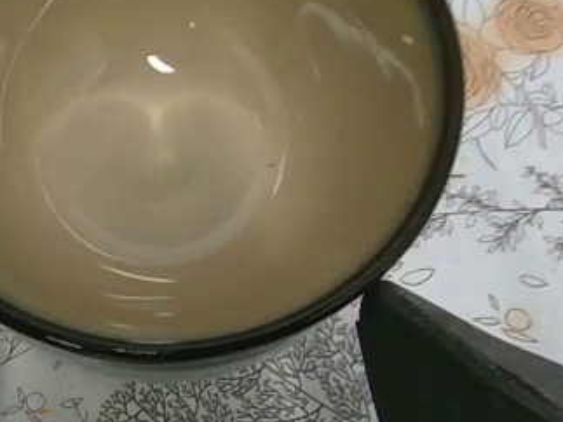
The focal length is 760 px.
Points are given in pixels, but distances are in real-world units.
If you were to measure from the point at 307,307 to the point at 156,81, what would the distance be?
3.50 inches

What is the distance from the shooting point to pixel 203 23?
0.195 meters

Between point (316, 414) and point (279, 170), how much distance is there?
0.252 feet

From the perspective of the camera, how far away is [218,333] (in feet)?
0.474

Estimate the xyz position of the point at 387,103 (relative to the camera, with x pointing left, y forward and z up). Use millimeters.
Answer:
(-22, 171, 23)

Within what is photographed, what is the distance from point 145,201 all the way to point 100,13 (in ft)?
0.166

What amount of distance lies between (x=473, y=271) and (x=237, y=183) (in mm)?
91

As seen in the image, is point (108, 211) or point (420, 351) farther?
point (108, 211)

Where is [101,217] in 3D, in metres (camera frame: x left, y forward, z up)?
(0.047, 0.194, -0.002)

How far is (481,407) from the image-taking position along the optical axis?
0.331 feet

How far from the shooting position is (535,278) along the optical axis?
0.253 m

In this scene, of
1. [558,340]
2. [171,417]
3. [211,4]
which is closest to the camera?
[211,4]

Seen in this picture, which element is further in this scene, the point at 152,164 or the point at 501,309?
the point at 501,309

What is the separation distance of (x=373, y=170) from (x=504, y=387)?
0.078m

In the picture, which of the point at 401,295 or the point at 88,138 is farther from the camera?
the point at 88,138

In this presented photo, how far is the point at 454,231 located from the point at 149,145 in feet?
0.349

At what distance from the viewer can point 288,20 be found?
188mm

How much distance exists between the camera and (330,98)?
0.605 ft

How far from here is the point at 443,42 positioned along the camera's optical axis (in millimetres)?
162

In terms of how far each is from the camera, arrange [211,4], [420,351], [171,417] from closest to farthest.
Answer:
1. [420,351]
2. [211,4]
3. [171,417]

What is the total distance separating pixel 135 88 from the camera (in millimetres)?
202

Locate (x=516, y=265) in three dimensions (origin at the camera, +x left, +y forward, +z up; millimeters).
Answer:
(-72, 254, -17)

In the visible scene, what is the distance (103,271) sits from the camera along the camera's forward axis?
0.603 ft
